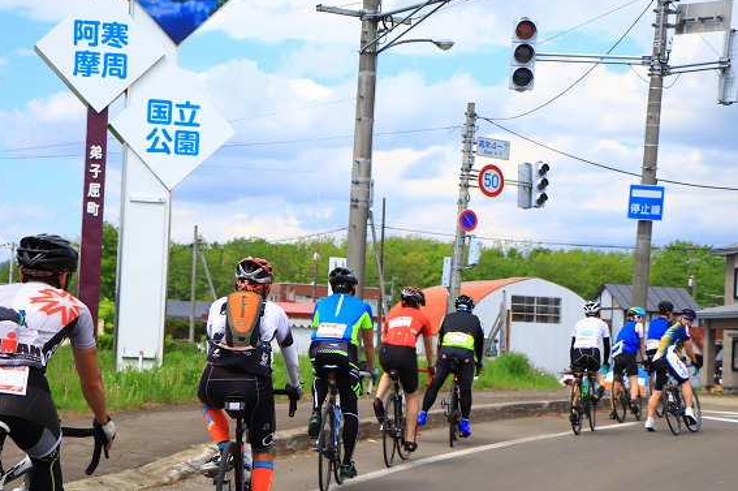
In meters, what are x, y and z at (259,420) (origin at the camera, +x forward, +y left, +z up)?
(6.80, 0.71, -1.13)

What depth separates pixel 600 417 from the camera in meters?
19.7

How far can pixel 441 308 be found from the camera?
217ft

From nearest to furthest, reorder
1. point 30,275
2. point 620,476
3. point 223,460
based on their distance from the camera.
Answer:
point 30,275 → point 223,460 → point 620,476

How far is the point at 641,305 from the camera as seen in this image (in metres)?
22.6

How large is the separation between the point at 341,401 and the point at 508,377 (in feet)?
60.4

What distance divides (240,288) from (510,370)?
22521mm

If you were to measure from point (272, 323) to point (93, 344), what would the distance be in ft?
7.23

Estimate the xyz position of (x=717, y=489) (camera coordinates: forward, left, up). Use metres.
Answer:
(10.77, -3.58, -2.49)

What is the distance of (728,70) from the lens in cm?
2048

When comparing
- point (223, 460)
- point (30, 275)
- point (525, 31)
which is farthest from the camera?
point (525, 31)

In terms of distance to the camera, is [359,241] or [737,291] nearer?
[359,241]

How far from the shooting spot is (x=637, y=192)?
74.8 ft

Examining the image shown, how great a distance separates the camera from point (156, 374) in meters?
16.2

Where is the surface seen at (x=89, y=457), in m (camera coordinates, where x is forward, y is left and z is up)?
(9.87, 2.63, -1.99)

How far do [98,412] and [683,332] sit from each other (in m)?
12.9

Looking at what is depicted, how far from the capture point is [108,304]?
7873 centimetres

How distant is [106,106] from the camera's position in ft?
56.2

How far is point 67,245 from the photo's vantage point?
15.5 feet

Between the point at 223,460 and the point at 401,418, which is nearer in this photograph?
the point at 223,460

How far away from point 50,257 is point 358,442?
30.8 feet

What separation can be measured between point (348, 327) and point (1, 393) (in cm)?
513

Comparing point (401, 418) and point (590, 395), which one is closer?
point (401, 418)
